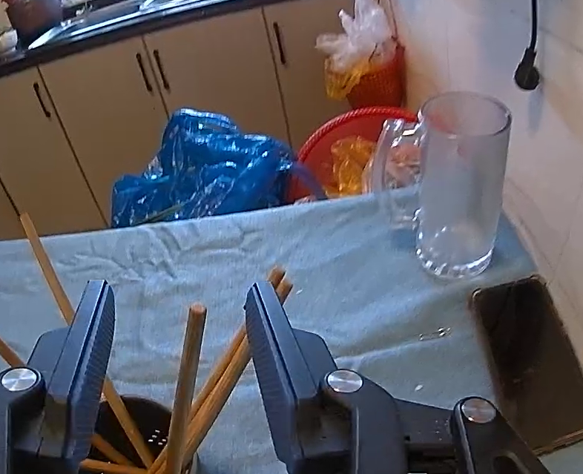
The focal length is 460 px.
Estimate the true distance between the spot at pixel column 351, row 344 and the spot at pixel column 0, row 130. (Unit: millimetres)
1478 mm.
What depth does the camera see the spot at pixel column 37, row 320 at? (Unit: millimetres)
424 mm.
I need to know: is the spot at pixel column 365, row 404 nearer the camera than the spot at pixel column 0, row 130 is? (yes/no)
Yes.
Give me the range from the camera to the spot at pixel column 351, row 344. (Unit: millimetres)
376 mm.
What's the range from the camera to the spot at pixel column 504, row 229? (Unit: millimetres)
448 mm.
